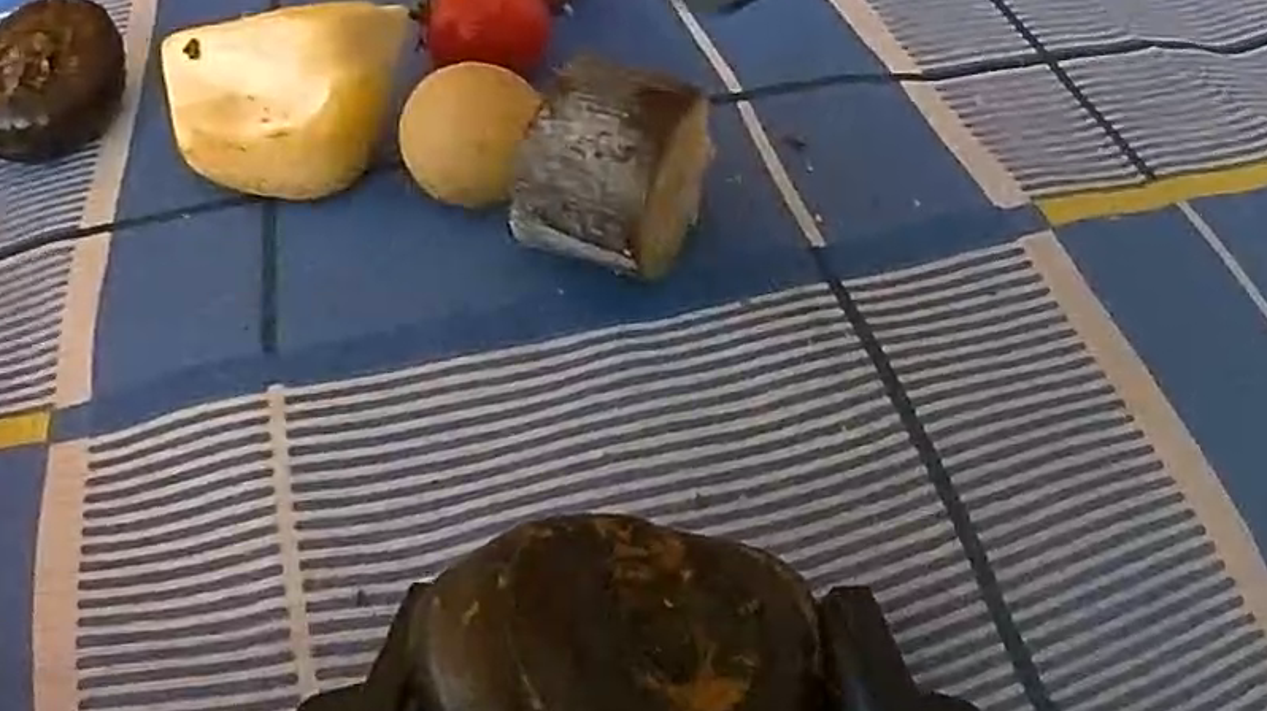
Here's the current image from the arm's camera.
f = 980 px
Prompt: Is the x-value of the dark round wrinkled fruit at 43,78 larger than that of the grey-skinned cut chunk in the image?
Response: no

Prompt: If I want to set a napkin beside the grey-skinned cut chunk on the side away from the dark round wrinkled fruit at 43,78, which side of the grey-skinned cut chunk is that in the image, left or right?
Response: right

Prompt: Taking image rows numbered from the bottom, is the row of the dark round wrinkled fruit at 43,78 minus the row of the grey-skinned cut chunk negative or positive?
Response: positive

